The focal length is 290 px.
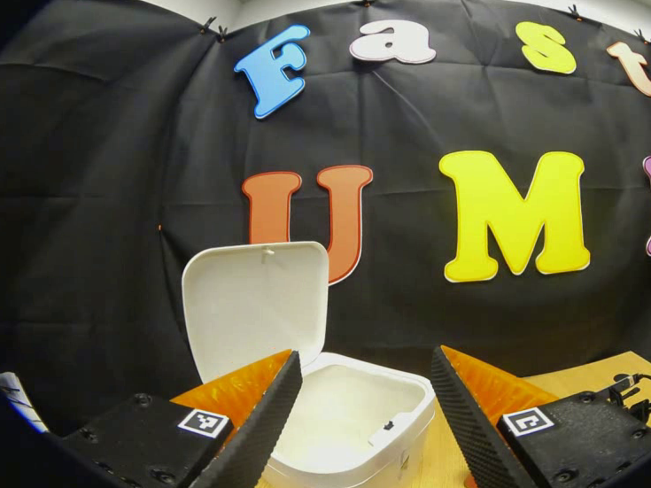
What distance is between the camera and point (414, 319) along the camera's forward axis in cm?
55.8

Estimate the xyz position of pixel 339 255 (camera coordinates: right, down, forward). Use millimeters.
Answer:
(29, 28, 596)

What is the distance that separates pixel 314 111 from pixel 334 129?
0.09 meters

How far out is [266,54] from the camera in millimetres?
671

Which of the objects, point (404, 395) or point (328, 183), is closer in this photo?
point (404, 395)

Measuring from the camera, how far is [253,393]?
0.10 m

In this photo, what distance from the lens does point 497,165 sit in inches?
19.44

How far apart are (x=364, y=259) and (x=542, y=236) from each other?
392 millimetres

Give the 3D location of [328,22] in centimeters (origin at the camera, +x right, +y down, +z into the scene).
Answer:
(-3.6, -79.3, 63.8)

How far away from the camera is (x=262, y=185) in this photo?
0.64 m

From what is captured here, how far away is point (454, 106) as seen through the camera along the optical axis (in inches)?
21.15

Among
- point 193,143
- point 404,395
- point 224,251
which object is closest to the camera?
point 224,251

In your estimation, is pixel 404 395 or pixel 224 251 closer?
pixel 224 251

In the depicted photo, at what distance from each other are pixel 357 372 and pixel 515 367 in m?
0.47

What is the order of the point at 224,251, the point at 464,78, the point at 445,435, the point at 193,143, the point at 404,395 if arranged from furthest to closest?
the point at 193,143, the point at 464,78, the point at 445,435, the point at 404,395, the point at 224,251

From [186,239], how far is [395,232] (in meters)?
0.51

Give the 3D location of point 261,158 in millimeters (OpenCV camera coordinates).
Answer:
(-164, -235, 663)

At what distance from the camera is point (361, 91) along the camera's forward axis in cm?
60.7

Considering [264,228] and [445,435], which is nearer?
[445,435]

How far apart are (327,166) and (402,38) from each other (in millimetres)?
500

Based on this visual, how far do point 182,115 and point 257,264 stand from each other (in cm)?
70.0

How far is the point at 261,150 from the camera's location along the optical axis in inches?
26.22

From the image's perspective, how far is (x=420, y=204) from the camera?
54.8 centimetres
